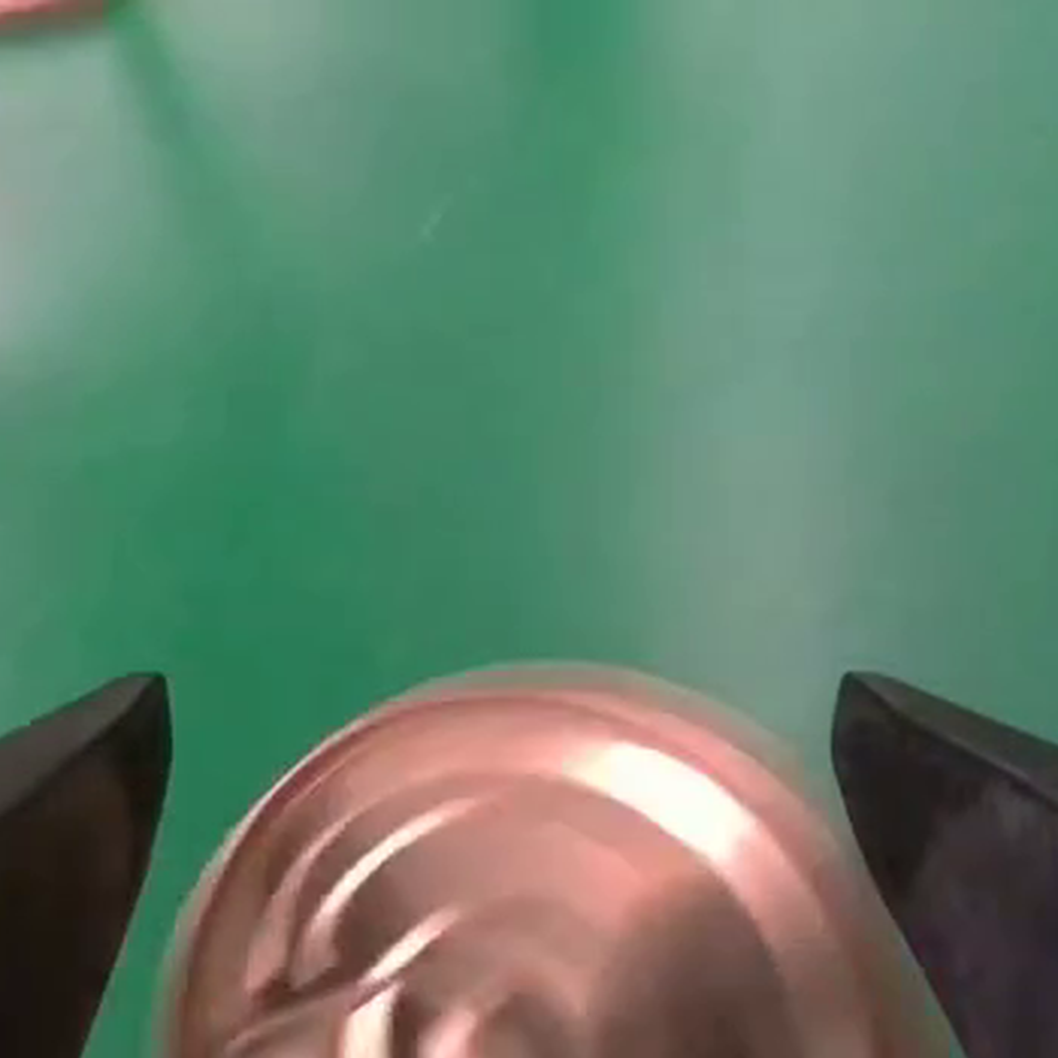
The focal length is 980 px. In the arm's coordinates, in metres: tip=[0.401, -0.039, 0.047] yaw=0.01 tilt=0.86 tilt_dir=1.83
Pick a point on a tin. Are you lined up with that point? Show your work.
Tin: at (406, 908)
Where the gripper would land if lowered straight down: (528, 745)
Offset right in the picture ≈ -0.013 m
Offset up in the picture ≈ -0.019 m
Picture right, in the arm's axes = (cos(yaw), sin(yaw)) = (cos(0.01), sin(0.01)) = (1.000, 0.010)
Picture up, in the arm's axes = (-sin(yaw), cos(yaw)) = (-0.010, 1.000)
Move = offset right × picture right + offset up × picture up = -0.013 × (1.000, 0.010) + (-0.019) × (-0.010, 1.000) = (-0.013, -0.019) m
Goal = tip + move = (0.401, -0.039) + (-0.013, -0.019) = (0.388, -0.058) m
Length of the move = √((-0.013)² + (-0.019)²) = 0.023 m
Lined up (within 0.02 m)? 0.023 ≥ 0.02, so no
